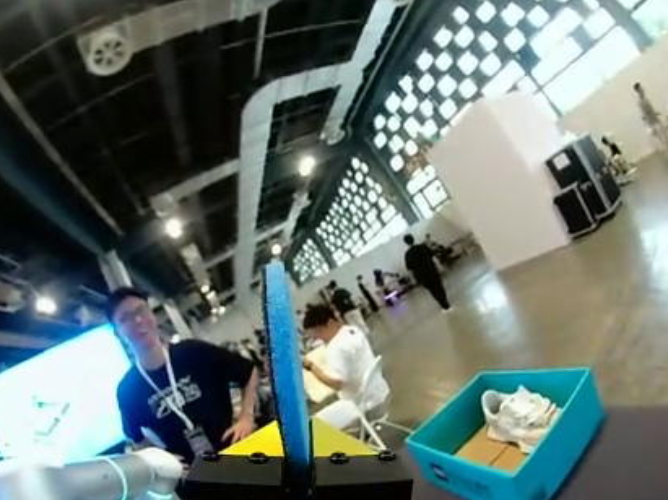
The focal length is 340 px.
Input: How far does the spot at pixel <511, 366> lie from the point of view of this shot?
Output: 255.7 cm
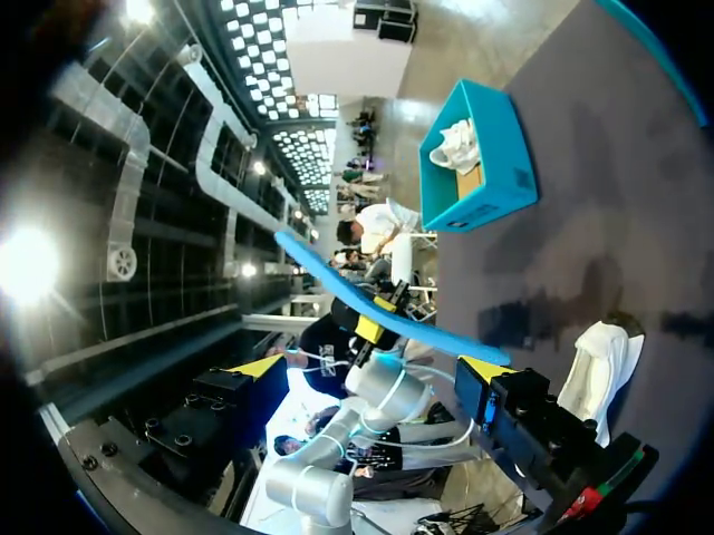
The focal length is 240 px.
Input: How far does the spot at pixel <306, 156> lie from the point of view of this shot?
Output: 699.4 cm
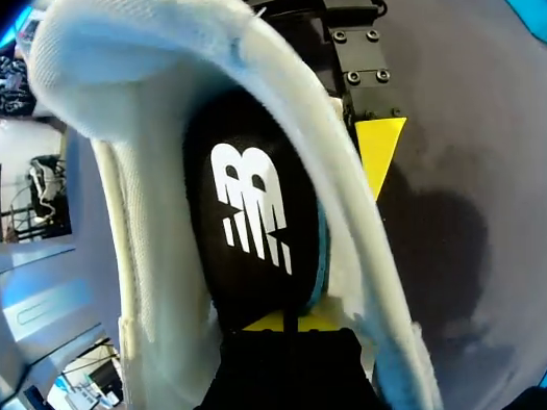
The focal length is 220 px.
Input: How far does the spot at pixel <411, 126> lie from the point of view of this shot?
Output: 10.2 cm
